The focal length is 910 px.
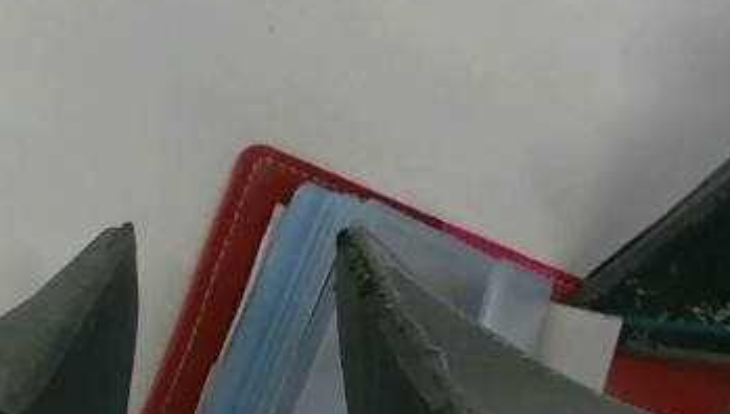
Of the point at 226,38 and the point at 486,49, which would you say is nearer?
the point at 226,38

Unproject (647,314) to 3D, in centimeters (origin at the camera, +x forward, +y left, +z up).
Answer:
(23.5, -6.8, -2.6)

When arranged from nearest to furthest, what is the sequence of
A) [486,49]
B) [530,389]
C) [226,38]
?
[530,389], [226,38], [486,49]

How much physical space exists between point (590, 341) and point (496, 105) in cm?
6.4

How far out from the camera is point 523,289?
0.238 meters

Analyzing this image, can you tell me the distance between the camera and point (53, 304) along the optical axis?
10.5 centimetres

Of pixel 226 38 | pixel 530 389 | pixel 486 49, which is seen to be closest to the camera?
pixel 530 389

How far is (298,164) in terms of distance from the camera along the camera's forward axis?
8.11 inches

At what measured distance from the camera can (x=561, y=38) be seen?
241mm

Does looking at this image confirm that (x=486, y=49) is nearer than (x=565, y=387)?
No

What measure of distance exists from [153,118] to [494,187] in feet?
0.307

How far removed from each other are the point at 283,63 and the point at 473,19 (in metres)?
0.053

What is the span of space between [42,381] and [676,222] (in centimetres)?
17.6

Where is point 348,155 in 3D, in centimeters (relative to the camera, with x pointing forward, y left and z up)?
(21.3, 0.5, 1.2)

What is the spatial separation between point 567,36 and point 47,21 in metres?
0.135

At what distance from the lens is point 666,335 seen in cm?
23.3

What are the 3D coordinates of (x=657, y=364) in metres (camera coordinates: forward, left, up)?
(0.247, -0.074, -0.040)

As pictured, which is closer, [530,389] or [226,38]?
[530,389]

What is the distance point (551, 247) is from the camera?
251mm

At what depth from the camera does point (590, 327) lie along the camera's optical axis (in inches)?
9.39

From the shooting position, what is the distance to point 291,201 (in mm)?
206

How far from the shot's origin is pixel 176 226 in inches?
7.63

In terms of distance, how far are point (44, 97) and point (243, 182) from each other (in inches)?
1.89
